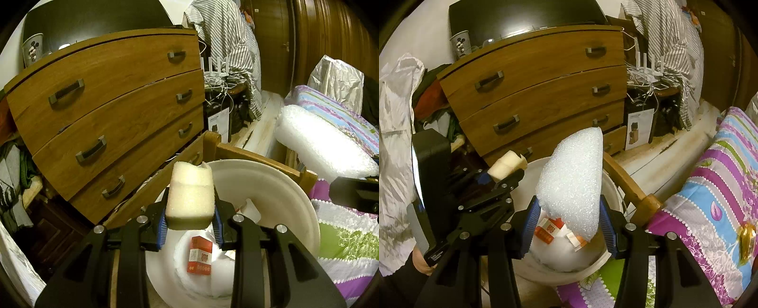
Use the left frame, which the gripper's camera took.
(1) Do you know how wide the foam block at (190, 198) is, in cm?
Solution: 3.2cm
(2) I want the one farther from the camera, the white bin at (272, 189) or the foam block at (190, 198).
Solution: the white bin
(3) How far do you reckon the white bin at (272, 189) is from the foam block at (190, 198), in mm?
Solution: 199mm
